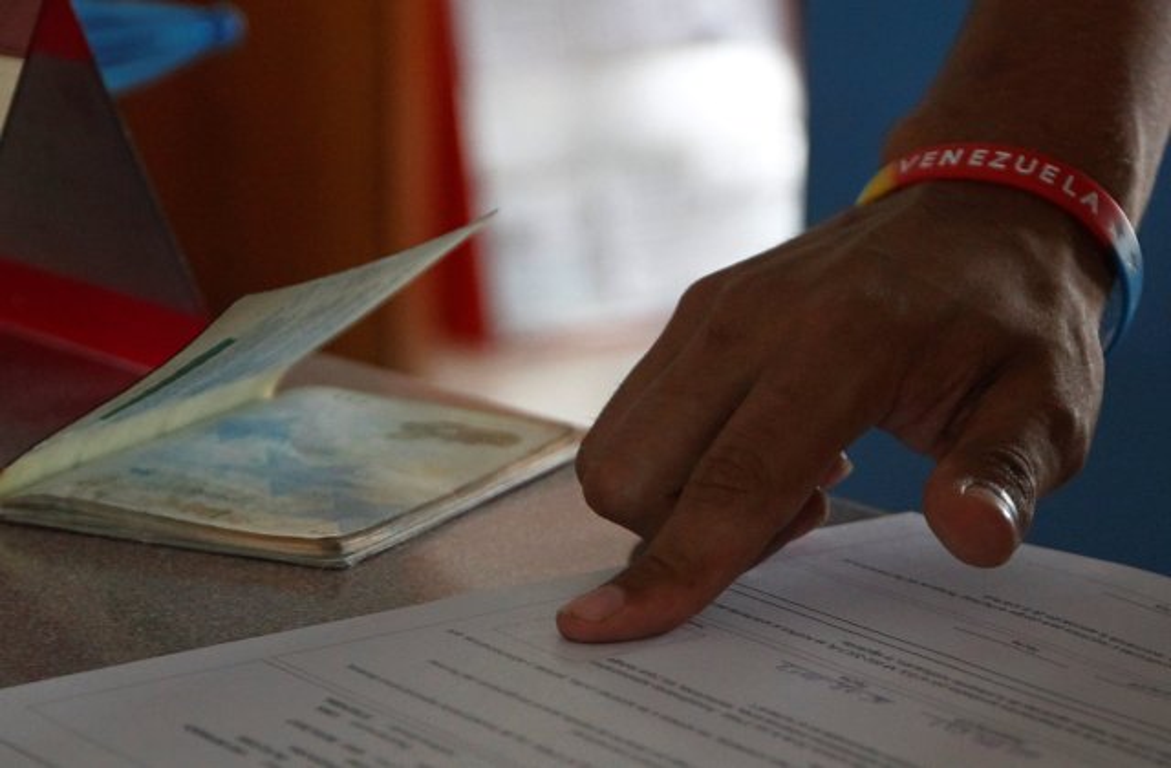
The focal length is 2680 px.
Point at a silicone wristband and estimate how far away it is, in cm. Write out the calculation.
Location: (1045, 187)
Edge pixels: (917, 150), (1140, 264)
Apparent size = √((1140 - 917)² + (264 - 150)²) = 250 px
Physical size ≈ 6.0 cm
Depth = focal length · physical size / apparent size = 2680 · 6.0 / 250 = 64.3 cm
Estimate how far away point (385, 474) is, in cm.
65.8
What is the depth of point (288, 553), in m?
0.607
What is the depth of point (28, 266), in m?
0.704
